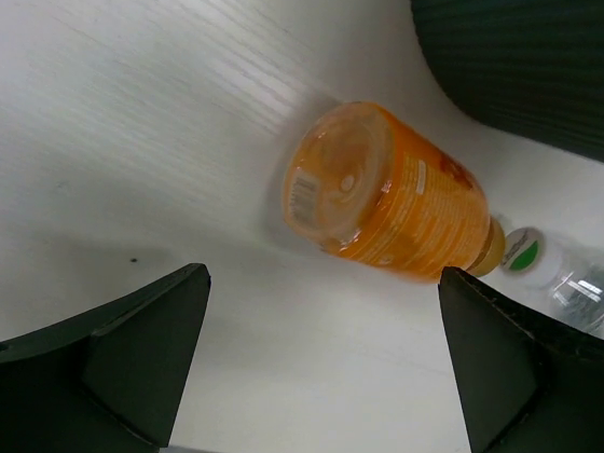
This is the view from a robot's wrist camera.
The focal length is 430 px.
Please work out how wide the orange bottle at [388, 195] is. ~5.5 cm
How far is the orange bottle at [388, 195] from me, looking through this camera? ~14.4 cm
